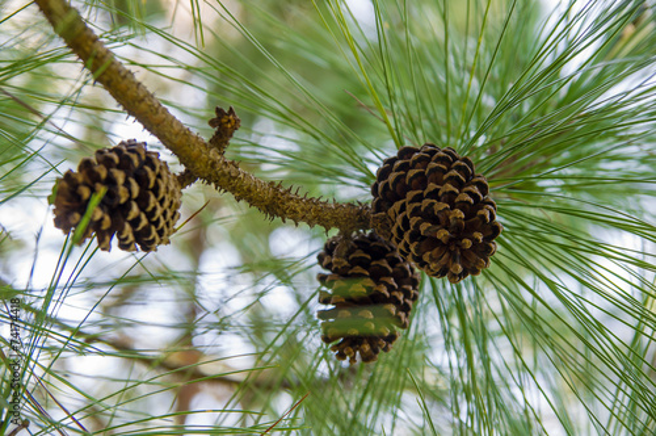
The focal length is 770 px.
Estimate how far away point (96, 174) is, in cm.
30.8
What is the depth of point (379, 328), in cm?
38.3
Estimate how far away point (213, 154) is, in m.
0.34
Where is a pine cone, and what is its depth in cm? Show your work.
Pixel: (436, 212)
Edge pixels: (392, 156), (482, 268)
Size in pixels = sqrt((482 - 392)^2 + (268 - 156)^2) = 144 px
Physical size: about 6.6 cm
Depth = focal length * physical size / size in pixels = 770 * 6.6 / 144 = 35.3 cm
